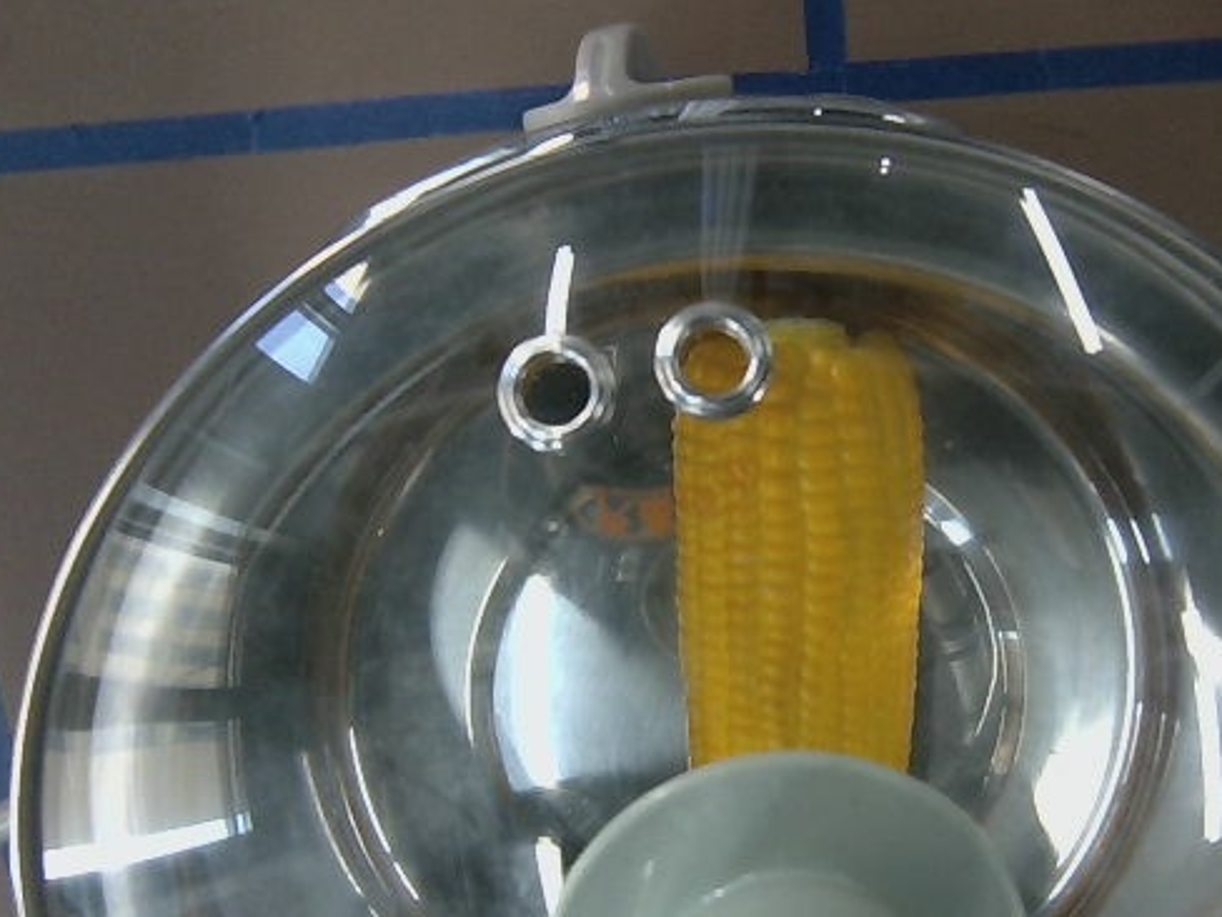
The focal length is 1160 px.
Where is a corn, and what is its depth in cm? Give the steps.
Pixel: (800, 494)
Opposite edges: (679, 544), (920, 544)
Apparent size = 920 - 679 = 241 px
True size ≈ 4.7 cm
Distance = focal length · true size / apparent size = 1160 · 4.7 / 241 = 22.6 cm
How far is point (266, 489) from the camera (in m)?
0.18
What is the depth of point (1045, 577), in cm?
25.9
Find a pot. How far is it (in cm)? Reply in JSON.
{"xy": [359, 677], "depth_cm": 23.0}
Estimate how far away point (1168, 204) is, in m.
0.30
